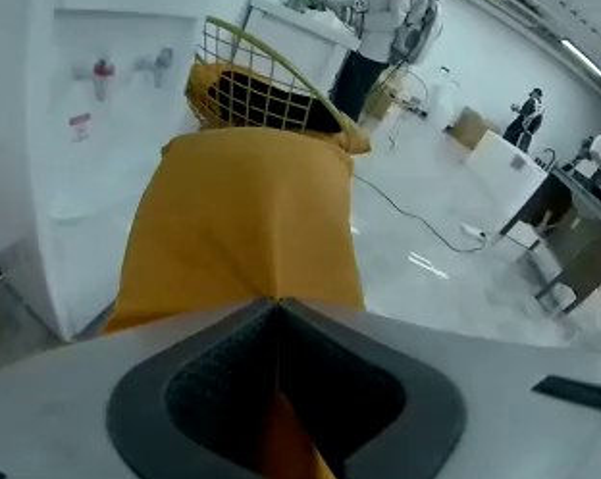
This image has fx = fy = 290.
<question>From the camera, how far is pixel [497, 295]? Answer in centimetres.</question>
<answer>161.5 cm.</answer>
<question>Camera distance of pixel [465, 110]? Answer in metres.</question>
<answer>4.805 m.</answer>
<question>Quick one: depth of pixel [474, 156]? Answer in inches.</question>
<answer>145.1 in.</answer>
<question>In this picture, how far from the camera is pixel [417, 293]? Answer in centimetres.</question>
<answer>132.8 cm.</answer>
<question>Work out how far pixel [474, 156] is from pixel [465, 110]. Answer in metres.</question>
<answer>1.821 m.</answer>
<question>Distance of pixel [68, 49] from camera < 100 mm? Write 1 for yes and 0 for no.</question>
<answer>0</answer>
